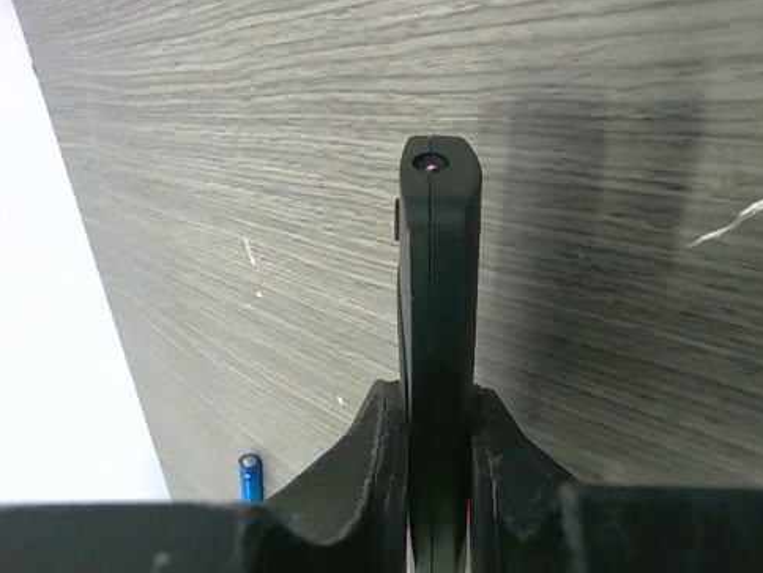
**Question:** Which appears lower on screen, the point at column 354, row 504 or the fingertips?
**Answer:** The point at column 354, row 504

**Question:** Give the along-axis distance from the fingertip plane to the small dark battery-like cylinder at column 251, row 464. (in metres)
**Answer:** About 0.061m

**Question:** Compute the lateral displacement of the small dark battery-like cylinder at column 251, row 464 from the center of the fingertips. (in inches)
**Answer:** Left by 3.8in

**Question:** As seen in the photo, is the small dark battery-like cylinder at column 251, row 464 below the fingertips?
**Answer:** Yes

